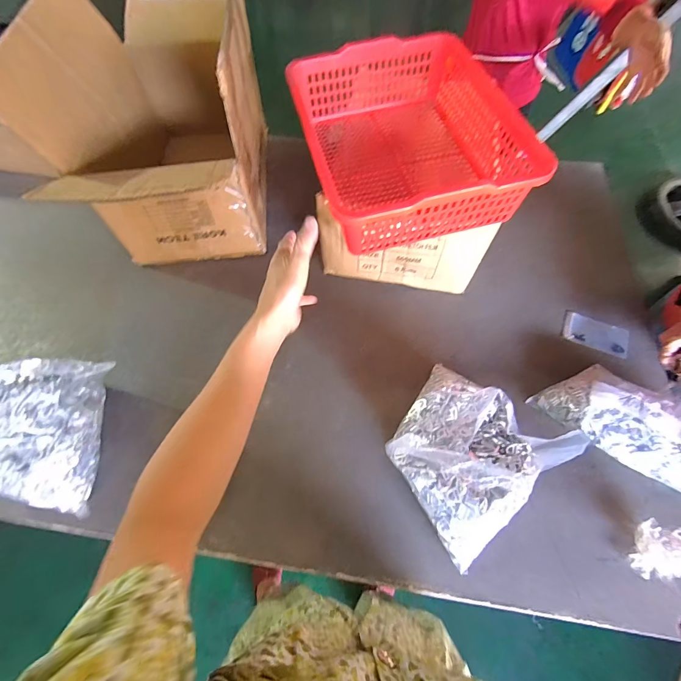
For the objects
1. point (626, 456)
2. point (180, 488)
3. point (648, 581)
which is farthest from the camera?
point (626, 456)

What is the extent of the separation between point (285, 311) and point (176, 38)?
3.918 ft

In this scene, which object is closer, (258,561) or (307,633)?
(307,633)

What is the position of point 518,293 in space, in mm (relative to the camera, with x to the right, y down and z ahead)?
(465, -122, 893)

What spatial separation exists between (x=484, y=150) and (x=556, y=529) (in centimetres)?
74.5

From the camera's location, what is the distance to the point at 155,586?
221 mm

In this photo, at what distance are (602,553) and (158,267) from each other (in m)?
1.173

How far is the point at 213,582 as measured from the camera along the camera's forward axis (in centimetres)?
114.6

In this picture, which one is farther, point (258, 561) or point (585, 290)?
point (585, 290)

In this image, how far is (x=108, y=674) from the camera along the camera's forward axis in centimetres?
15.0

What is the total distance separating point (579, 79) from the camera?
5.500ft

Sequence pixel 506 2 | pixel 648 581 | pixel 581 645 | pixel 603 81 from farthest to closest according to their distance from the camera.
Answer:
1. pixel 603 81
2. pixel 581 645
3. pixel 506 2
4. pixel 648 581

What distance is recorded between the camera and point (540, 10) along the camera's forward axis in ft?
2.952

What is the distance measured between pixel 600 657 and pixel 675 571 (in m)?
0.773

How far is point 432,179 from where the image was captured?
719mm

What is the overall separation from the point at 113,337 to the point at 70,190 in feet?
1.249

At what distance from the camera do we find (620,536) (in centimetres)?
62.6

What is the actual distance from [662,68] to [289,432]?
1.090 metres

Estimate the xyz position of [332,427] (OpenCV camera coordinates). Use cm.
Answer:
(-1.8, 18.9, 74.7)

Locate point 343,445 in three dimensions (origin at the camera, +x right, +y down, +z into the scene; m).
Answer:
(0.006, 0.225, 0.732)

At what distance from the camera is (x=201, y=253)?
903 millimetres

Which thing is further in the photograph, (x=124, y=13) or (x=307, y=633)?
(x=124, y=13)

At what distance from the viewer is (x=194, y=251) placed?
35.19 inches
